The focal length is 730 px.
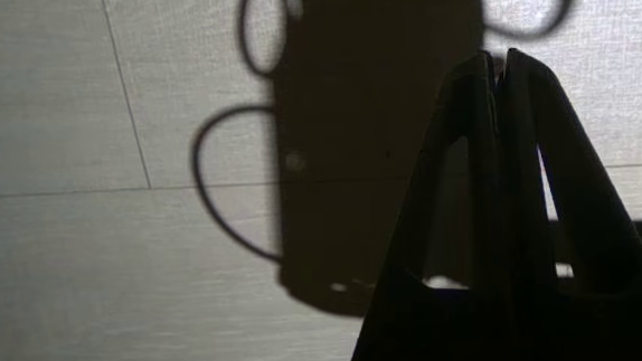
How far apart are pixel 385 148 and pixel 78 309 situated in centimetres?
27.8

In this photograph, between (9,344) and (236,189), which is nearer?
(236,189)

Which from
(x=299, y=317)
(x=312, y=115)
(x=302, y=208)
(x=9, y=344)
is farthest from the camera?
(x=9, y=344)

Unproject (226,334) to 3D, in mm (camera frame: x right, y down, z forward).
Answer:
(-69, 116, 589)

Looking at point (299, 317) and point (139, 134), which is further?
point (299, 317)

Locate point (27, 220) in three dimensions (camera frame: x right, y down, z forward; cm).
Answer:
(-20.7, 2.7, 56.5)

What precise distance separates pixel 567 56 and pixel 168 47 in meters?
0.254

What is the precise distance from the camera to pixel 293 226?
52.9cm

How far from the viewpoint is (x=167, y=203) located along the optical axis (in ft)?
1.764

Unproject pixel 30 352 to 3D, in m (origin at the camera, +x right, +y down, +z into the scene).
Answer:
(-0.225, 0.133, 0.631)

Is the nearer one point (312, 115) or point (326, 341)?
point (312, 115)

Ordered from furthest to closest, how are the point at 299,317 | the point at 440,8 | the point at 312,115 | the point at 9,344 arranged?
the point at 9,344, the point at 299,317, the point at 312,115, the point at 440,8

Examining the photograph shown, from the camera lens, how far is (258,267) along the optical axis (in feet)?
1.811

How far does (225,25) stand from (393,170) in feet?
0.476

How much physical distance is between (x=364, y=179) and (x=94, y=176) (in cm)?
18.8

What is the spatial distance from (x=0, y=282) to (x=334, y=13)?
1.113 ft

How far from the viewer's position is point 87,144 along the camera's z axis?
1.720ft

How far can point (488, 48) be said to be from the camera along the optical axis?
44.0 cm

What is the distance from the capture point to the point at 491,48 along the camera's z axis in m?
0.440

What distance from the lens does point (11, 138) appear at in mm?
532

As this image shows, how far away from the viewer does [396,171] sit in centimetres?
49.5

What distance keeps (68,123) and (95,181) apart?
4.6 centimetres

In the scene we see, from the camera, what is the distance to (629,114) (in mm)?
447
